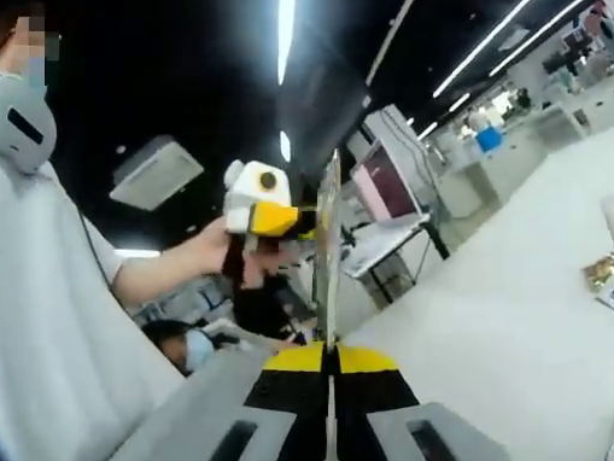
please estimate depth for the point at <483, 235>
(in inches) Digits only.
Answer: 22.9
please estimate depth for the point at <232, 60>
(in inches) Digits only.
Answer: 75.7
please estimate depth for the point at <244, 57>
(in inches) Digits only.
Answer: 76.8
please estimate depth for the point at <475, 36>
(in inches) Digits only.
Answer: 104.5
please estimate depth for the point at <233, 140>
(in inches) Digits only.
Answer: 119.5
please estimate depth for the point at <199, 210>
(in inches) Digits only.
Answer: 159.8
